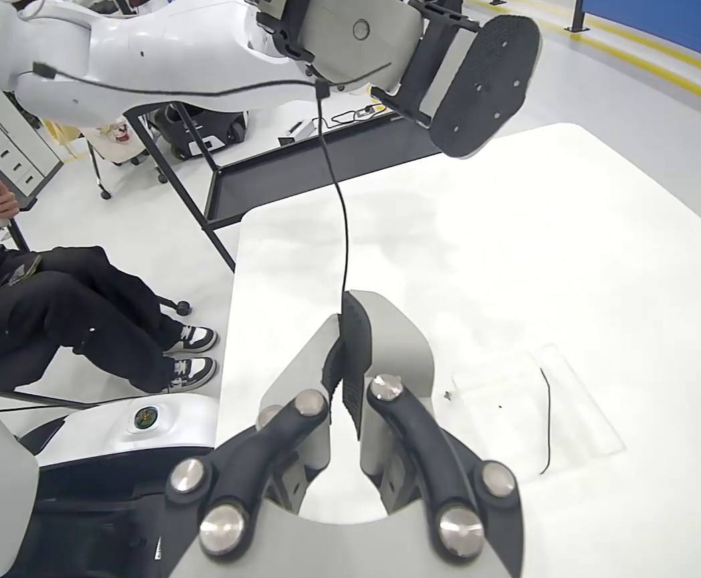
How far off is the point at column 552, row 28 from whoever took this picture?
206.9 centimeters

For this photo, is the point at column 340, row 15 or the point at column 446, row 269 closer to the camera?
the point at column 340, row 15

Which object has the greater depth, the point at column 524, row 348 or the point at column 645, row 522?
the point at column 524, row 348

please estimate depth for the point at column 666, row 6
131.7 centimeters

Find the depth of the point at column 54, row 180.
268.0 centimeters

